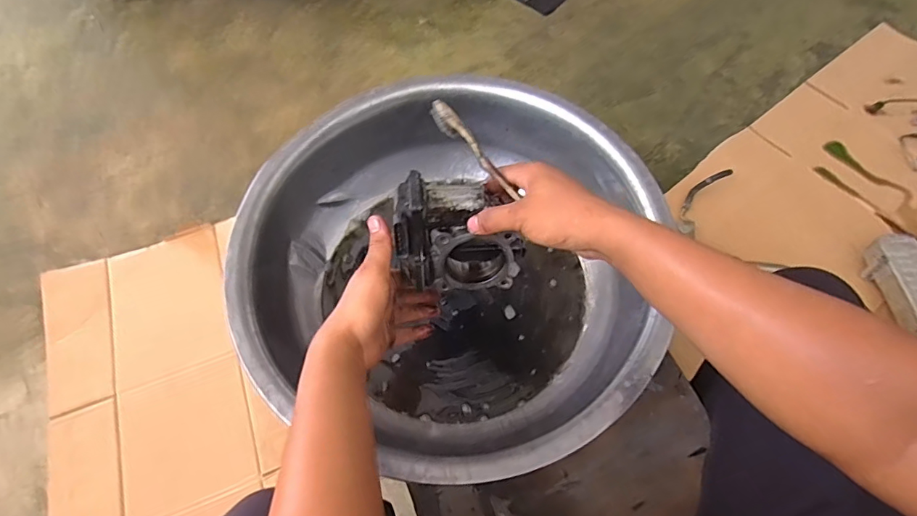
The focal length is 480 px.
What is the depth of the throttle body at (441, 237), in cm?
50.2
